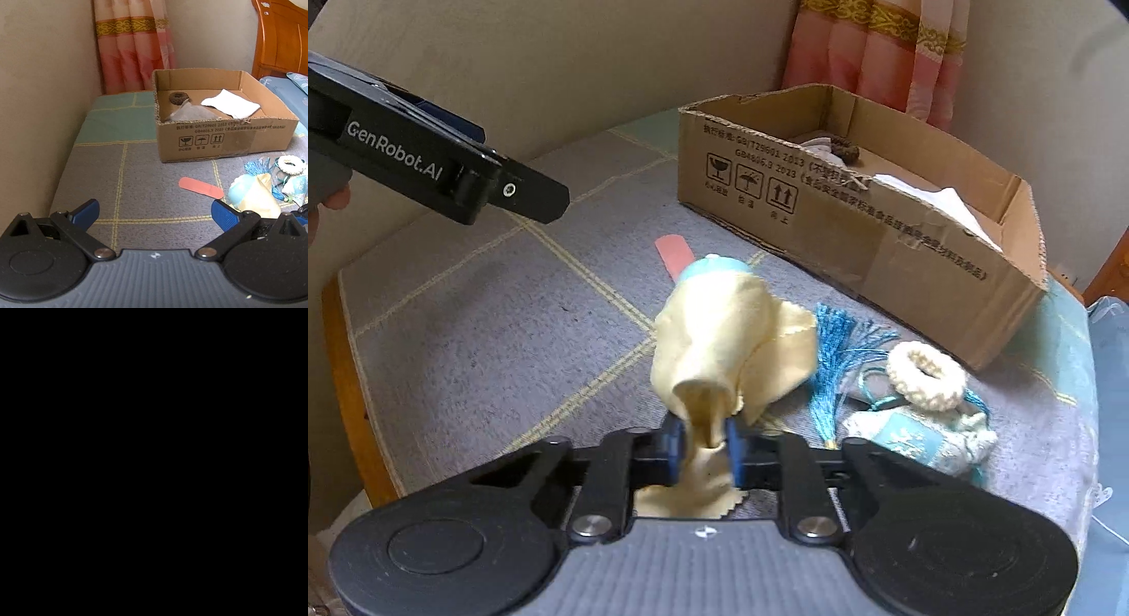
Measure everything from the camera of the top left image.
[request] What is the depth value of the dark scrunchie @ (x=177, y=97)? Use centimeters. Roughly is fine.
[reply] The depth is 38 cm.
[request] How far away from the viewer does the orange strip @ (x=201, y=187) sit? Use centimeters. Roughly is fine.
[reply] About 24 cm.
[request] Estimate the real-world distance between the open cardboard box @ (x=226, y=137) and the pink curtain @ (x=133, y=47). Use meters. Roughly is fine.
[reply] I get 0.56 m.
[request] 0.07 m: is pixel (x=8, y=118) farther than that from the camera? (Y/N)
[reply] Y
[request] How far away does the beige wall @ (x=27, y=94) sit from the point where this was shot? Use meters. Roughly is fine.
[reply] The depth is 0.21 m.
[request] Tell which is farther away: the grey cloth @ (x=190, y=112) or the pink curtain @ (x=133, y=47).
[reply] the pink curtain
